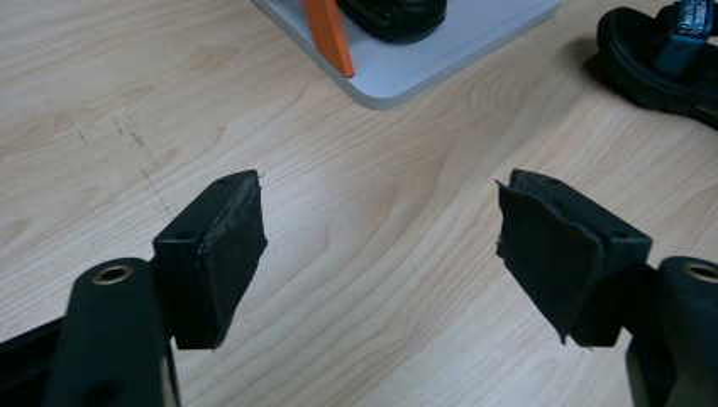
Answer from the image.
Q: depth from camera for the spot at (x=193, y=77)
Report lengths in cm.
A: The depth is 25.9 cm.
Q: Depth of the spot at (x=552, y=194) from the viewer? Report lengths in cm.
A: Somewhere near 9.0 cm.
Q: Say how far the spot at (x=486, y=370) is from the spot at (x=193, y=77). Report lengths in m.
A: The distance is about 0.262 m.
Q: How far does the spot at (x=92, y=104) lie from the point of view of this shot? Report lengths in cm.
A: Close to 23.9 cm.
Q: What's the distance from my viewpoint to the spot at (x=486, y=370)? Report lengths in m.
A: The camera is 0.185 m from the spot at (x=486, y=370).
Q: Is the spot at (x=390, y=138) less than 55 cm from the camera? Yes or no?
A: yes
